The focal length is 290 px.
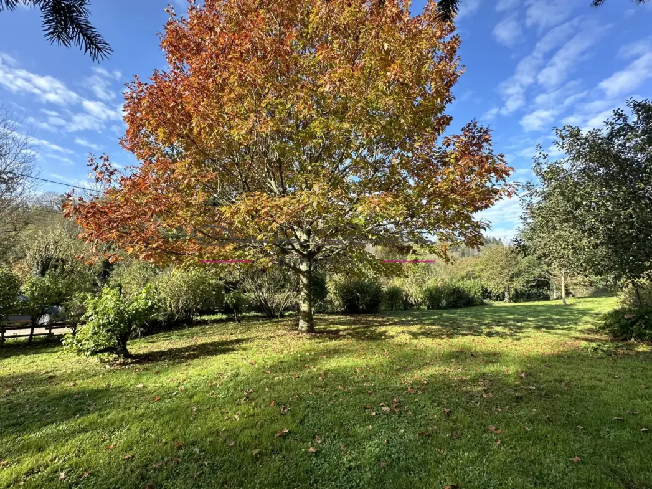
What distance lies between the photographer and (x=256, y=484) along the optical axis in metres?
2.76

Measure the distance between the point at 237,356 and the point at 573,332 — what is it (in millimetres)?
10959

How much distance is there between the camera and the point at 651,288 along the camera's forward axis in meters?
10.0

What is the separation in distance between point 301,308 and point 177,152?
6.30 m

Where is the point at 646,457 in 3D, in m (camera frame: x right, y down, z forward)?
(3.29, 2.20, 3.10)

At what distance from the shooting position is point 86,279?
12.8m

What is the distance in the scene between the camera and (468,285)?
2355 centimetres

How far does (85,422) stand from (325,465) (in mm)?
3470

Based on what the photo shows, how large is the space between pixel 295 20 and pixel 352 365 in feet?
29.2

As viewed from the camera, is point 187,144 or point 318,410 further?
point 187,144

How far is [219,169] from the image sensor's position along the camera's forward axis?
7.95m

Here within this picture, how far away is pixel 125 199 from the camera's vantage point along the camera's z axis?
715cm

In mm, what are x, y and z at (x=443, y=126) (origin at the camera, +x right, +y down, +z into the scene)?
(3410, -3452, 8567)

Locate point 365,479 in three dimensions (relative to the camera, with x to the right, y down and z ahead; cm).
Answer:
(39, 231, 284)

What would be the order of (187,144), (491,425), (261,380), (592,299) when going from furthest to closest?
(592,299) > (187,144) > (261,380) > (491,425)

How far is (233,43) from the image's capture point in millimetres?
6482

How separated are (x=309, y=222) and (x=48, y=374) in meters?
6.94

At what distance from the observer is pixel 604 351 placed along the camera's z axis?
7267 mm

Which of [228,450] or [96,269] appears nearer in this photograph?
[228,450]

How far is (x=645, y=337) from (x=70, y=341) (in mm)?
14435

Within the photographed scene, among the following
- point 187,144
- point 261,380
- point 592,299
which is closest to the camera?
point 261,380

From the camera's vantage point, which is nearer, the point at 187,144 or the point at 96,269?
the point at 187,144

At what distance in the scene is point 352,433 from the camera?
12.0 ft
